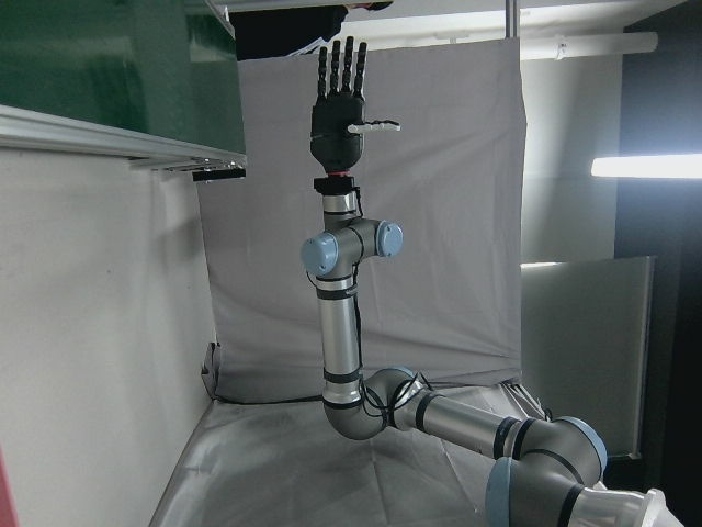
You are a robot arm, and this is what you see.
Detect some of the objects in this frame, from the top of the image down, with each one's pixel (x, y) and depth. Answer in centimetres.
1. green glass board: [160, 68], 63.9 cm
2. gray fabric curtain: [446, 307], 153.1 cm

